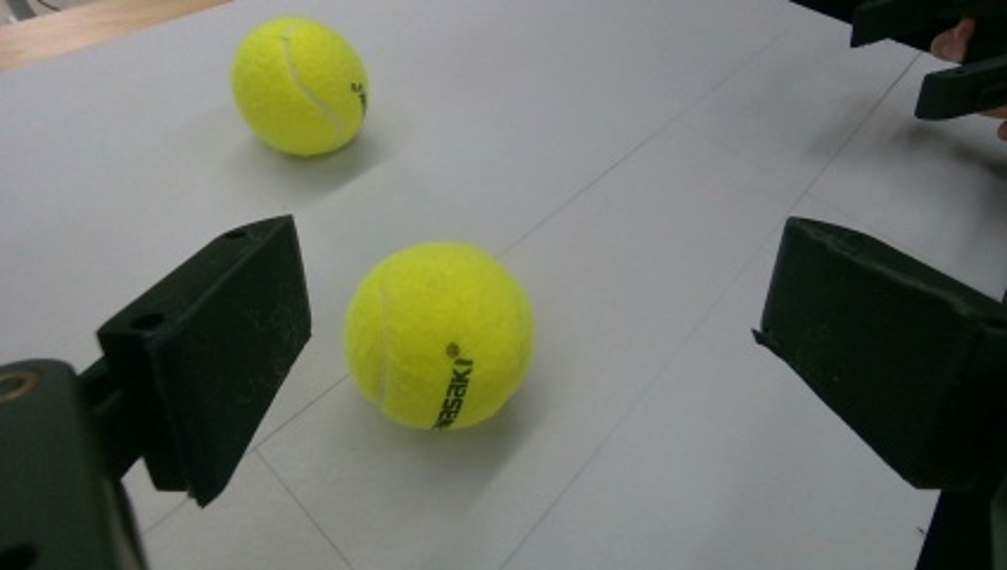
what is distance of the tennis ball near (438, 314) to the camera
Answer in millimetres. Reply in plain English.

In camera coordinates, the tennis ball near (438, 314) has a depth of 154mm.

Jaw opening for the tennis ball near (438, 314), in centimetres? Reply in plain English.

The width of the tennis ball near (438, 314) is 6.1cm.

